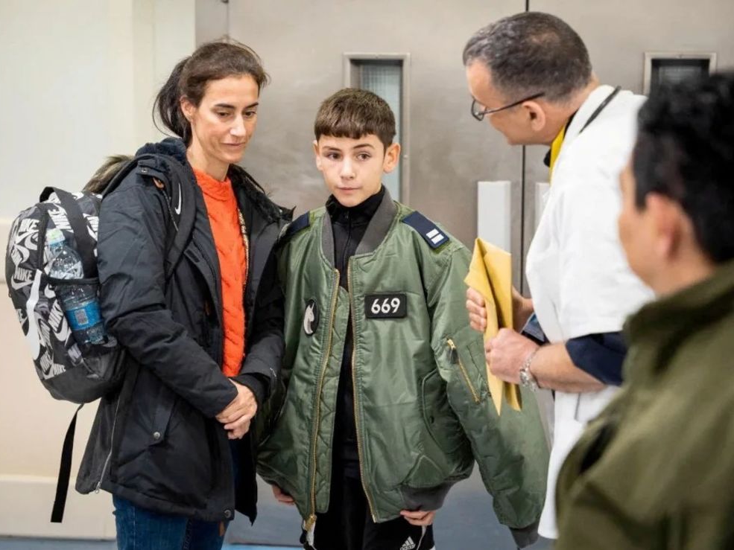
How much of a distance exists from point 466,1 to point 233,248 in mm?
1404

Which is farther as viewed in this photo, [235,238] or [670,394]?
[235,238]

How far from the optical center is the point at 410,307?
2491 millimetres

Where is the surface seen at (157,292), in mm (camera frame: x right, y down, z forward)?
(-468, 38, 2271)

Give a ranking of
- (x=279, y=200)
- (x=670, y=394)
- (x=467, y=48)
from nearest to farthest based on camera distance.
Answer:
(x=670, y=394)
(x=467, y=48)
(x=279, y=200)

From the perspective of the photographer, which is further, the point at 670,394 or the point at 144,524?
the point at 144,524

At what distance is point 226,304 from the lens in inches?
97.1

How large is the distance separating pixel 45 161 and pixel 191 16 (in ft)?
2.39

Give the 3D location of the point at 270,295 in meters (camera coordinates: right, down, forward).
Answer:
(-0.24, 0.05, 2.58)

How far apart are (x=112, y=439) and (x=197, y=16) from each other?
5.54 ft

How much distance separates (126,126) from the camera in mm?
3517

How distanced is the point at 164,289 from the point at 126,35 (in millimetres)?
1461

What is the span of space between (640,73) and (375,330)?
149 centimetres

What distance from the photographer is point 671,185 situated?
109cm

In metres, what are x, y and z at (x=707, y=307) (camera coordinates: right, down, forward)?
(0.34, 0.03, 1.03)

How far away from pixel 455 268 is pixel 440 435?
414mm

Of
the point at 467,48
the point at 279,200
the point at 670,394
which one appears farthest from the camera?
the point at 279,200

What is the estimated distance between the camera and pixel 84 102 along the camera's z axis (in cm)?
354

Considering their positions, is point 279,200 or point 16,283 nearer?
point 16,283

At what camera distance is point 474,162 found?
11.3ft

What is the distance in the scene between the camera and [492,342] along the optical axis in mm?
2034

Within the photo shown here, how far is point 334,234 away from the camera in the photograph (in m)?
2.59

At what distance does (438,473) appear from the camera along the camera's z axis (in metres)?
2.50
